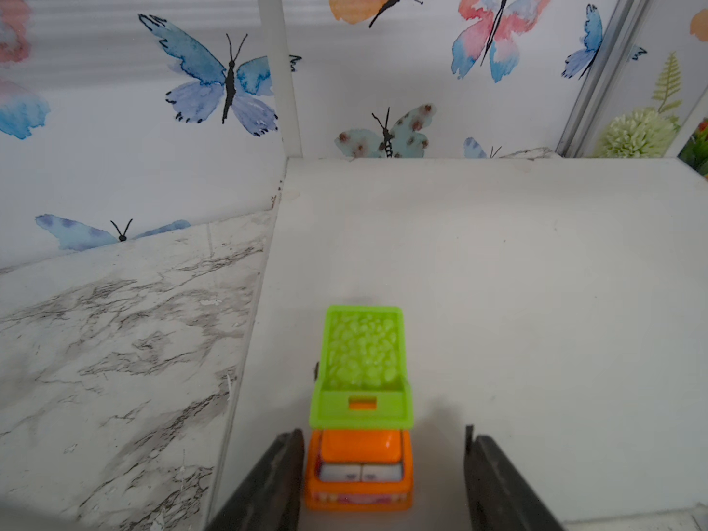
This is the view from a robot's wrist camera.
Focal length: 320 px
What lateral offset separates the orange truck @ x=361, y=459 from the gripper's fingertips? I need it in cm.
Left by 0.5 centimetres.
